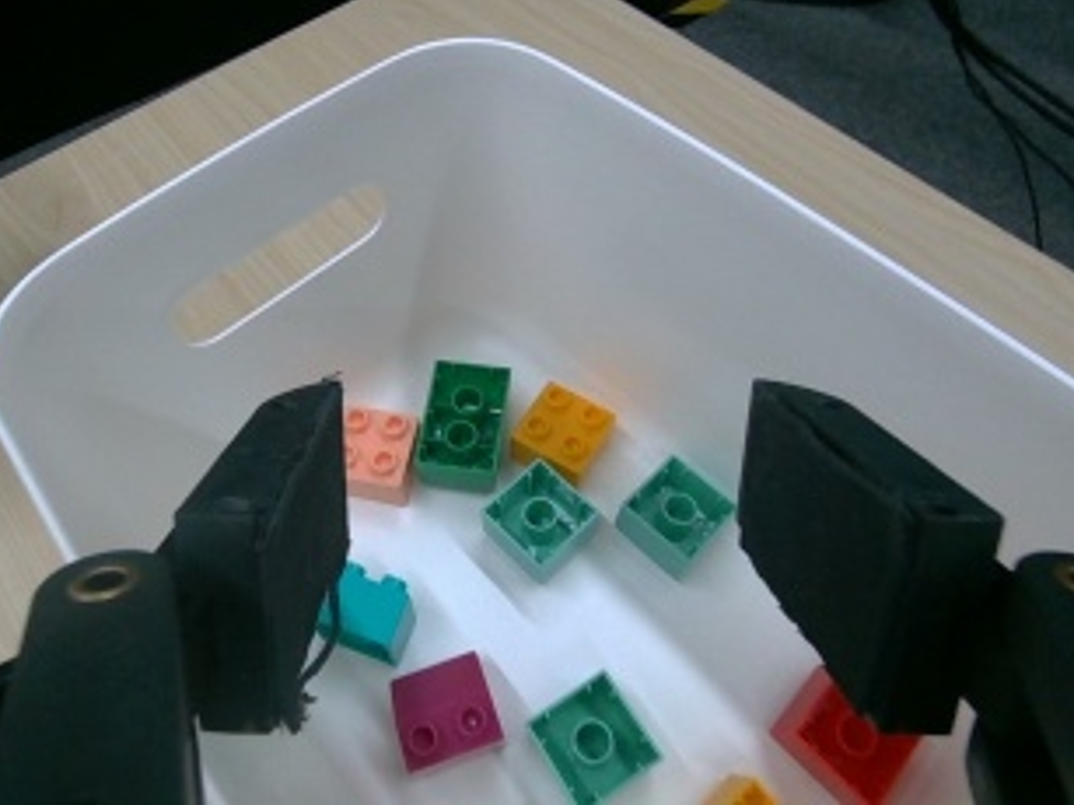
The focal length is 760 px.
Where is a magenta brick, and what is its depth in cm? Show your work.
Location: (446, 719)
Endpoints: (396, 728), (489, 697)
Apparent size = √((489 - 396)² + (728 - 697)²) = 98 px
Physical size ≈ 3.2 cm
Distance from the camera = focal length · physical size / apparent size = 760 · 3.2 / 98 = 24.8 cm
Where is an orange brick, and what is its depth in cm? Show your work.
Location: (379, 428)
Endpoints: (381, 411), (381, 502)
Apparent size = 502 - 411 = 91 px
Physical size ≈ 3.6 cm
Distance from the camera = focal length · physical size / apparent size = 760 · 3.6 / 91 = 30.1 cm
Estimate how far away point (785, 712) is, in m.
0.25
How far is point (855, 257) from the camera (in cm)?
18.8
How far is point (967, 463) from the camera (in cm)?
19.7
